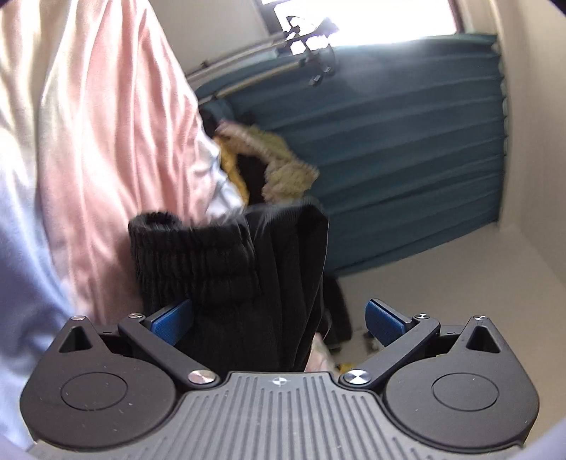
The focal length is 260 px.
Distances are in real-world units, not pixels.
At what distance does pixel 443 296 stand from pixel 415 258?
43.8cm

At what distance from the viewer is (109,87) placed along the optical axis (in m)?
0.17

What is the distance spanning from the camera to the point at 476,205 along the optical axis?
5.758 feet

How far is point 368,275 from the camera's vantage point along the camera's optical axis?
2.05 meters

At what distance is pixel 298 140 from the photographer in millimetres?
1420

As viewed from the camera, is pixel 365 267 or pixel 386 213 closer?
pixel 386 213

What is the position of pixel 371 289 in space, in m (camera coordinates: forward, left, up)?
(1.932, -0.694, -0.397)

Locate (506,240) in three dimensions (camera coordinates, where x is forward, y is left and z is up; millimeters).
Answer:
(1677, -1955, -24)

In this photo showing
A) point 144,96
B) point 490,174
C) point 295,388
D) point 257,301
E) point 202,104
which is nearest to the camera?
point 295,388

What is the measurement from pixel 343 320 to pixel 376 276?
0.51 meters

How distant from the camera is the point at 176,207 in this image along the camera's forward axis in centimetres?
25.0

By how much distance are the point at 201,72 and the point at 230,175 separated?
497mm

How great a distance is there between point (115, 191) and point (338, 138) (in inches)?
56.37

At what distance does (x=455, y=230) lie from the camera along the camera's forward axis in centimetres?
190.1

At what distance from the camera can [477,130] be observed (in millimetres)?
1366

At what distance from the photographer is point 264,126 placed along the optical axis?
1.35m

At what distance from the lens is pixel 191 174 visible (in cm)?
29.1

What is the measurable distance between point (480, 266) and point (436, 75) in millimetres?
1439

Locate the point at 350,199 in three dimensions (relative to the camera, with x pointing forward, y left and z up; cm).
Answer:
(167.4, -45.4, 24.5)

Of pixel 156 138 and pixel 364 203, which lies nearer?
pixel 156 138

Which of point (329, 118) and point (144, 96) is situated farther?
point (329, 118)

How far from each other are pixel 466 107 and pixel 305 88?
1.09 meters

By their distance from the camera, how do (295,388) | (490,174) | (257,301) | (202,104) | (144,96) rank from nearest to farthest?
1. (295,388)
2. (257,301)
3. (144,96)
4. (202,104)
5. (490,174)
